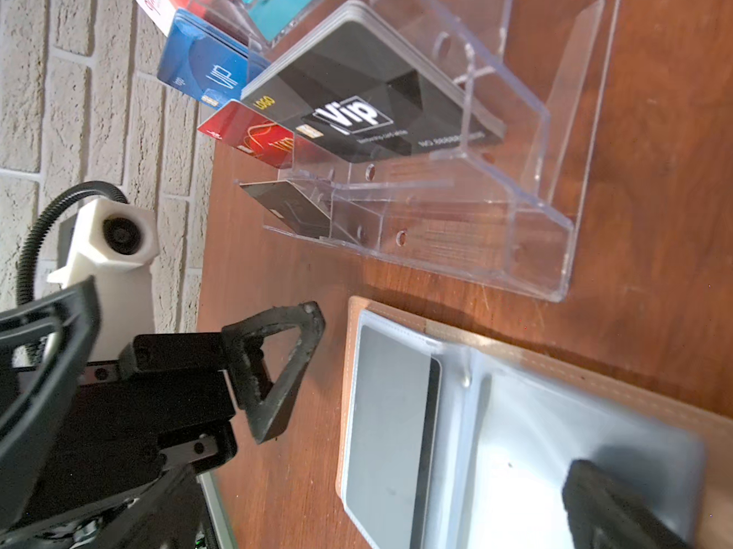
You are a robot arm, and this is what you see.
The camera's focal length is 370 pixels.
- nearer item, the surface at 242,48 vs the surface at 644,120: the surface at 644,120
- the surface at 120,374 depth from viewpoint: 0.19 metres
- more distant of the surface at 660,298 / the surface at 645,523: the surface at 660,298
